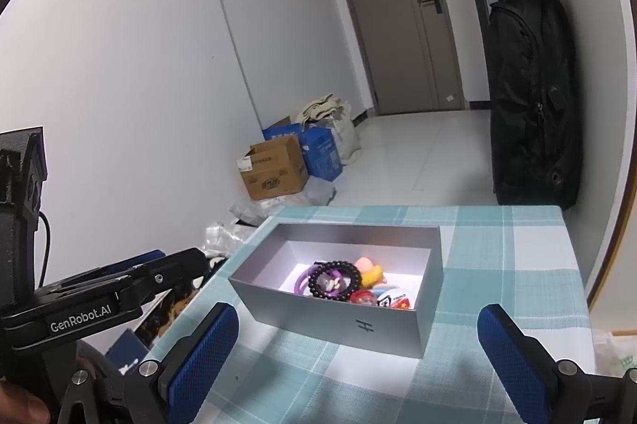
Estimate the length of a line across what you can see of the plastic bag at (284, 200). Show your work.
Real size ≈ 48.5 cm
Edge pixels: (236, 216), (333, 185)
Size in the image = √((333 - 236)² + (216 - 185)²) = 102 px
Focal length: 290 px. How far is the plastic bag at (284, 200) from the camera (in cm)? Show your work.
Distance from the camera = focal length × real size / size in the image = 290 × 48.5 / 102 = 137.9 cm
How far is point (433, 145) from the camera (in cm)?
171.0
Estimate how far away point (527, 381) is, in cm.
6.2
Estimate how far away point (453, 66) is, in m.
2.07
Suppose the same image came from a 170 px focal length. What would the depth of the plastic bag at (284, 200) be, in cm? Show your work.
Distance from the camera = focal length × real size / size in the image = 170 × 48.5 / 102 = 80.8 cm
